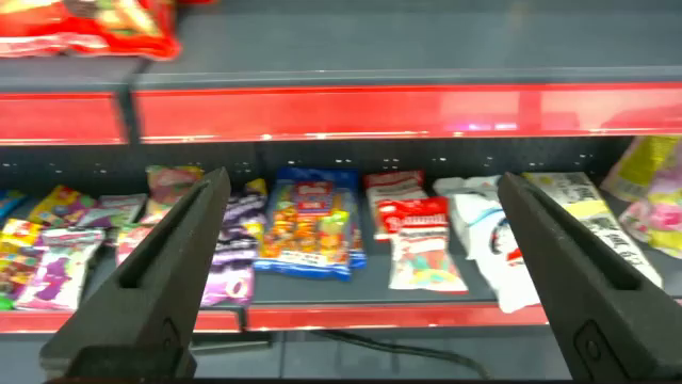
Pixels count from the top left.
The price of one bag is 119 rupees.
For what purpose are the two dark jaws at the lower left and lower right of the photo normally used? They are normally used to grasp and hold objects.
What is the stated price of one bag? The stated price of one bag is 119 rupees.
what depth is the packets at (314, 218) at 60.7 cm
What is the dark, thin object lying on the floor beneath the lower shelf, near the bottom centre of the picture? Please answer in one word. Cable
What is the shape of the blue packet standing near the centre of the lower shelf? The blue packet is roughly rectangular.
Compare the depth of the spot at pixel (367, 197) and the spot at pixel (390, 105); which is closer to the camera? the spot at pixel (390, 105)
